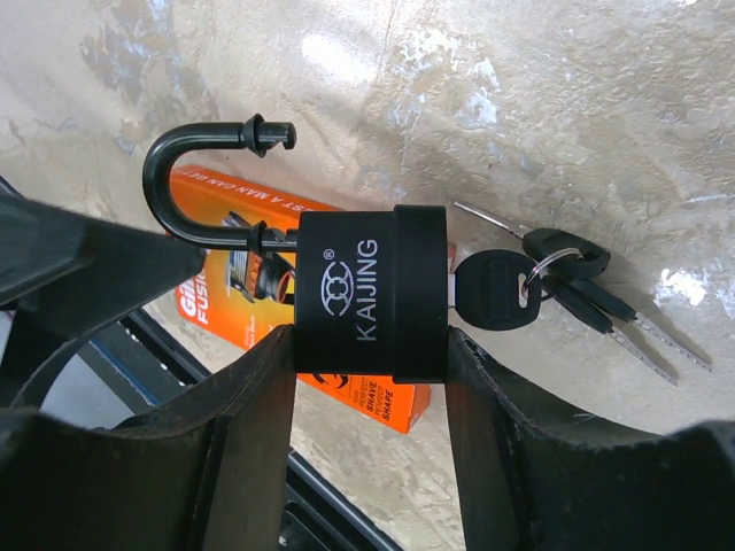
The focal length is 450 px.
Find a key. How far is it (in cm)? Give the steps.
Position in the image: (488, 280)
Endpoints: (497, 250), (497, 330)
Size in the image = 330 − 250 = 80 px
Actual size ≈ 2.6 cm
Distance from the camera = focal length × actual size ÷ size in the image = 450 × 2.6 ÷ 80 = 14.6 cm
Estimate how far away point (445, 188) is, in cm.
18.9
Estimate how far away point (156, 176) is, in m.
0.145
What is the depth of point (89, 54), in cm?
28.4
